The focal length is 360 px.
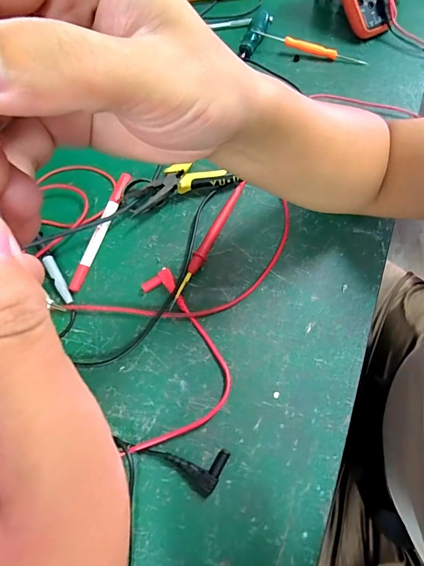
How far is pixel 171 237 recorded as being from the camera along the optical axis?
392 mm

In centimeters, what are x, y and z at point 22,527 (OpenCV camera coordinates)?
(-3.4, 4.5, 8.4)

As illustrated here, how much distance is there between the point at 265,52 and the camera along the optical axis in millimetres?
482

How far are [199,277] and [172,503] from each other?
0.185 meters

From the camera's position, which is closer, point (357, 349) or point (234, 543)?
point (234, 543)

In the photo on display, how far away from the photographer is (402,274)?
55.7 cm

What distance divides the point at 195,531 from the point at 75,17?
1.080 ft

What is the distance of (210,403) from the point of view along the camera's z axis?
32.9 centimetres

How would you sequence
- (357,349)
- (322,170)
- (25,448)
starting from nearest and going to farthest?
(25,448)
(322,170)
(357,349)

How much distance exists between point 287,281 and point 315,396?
0.108 m

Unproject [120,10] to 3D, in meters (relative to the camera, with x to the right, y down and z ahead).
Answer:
(-0.028, -0.087, 0.108)

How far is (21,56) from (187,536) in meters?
0.323

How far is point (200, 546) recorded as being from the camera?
0.299m

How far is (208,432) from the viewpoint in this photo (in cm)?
32.3

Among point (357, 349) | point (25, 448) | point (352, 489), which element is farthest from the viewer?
point (352, 489)

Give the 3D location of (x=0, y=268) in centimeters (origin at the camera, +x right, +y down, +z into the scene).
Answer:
(-4.9, -0.5, 9.6)

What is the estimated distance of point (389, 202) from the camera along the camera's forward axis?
309 millimetres

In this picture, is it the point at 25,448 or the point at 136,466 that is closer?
the point at 25,448

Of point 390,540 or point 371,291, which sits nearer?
point 371,291

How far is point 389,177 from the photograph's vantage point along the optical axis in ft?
0.943

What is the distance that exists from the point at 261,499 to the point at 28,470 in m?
0.261

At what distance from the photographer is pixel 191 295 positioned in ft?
1.203

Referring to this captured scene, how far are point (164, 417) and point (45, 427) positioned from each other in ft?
0.837
